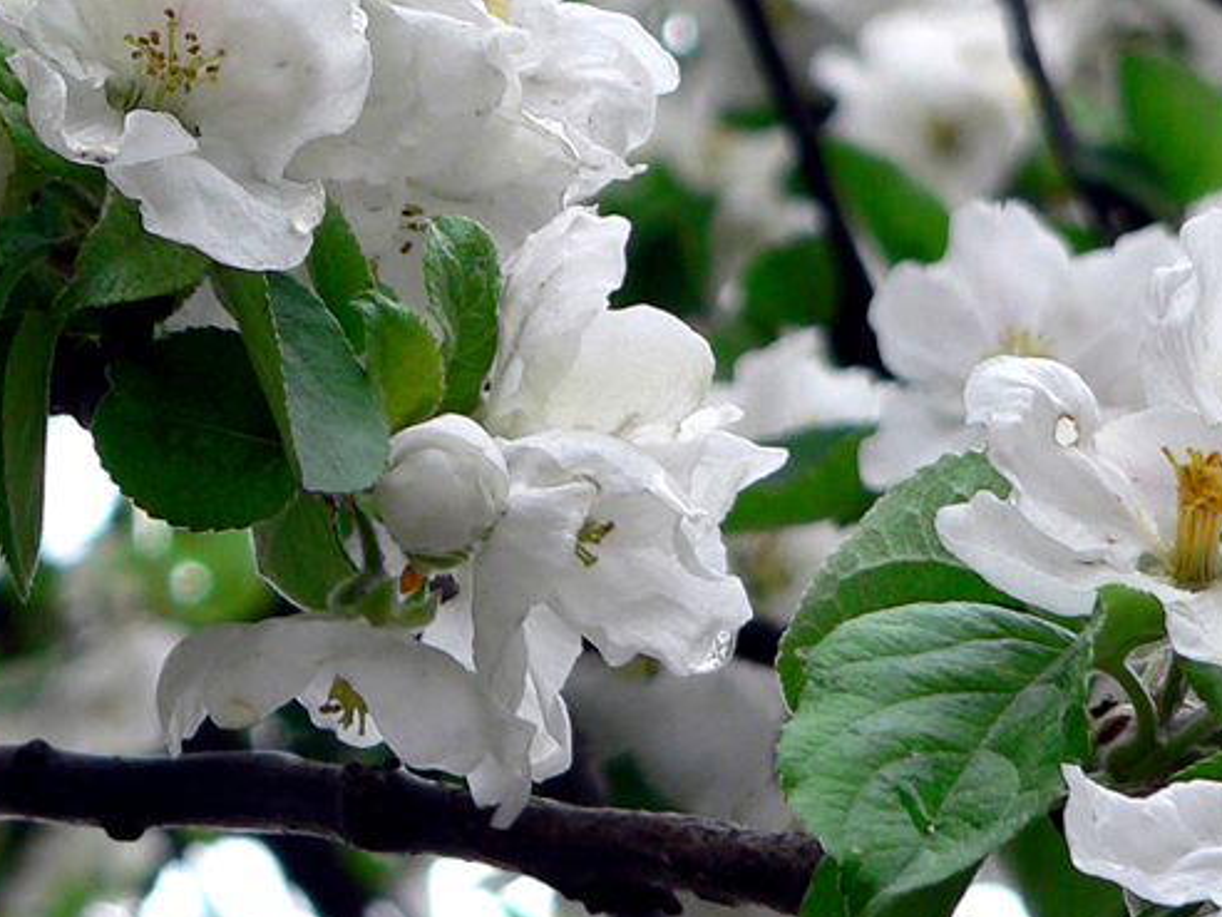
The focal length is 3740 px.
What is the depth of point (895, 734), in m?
0.35
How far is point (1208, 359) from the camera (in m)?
0.38
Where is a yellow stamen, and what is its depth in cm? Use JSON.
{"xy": [1200, 515], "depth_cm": 37.3}
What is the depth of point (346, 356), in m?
0.34
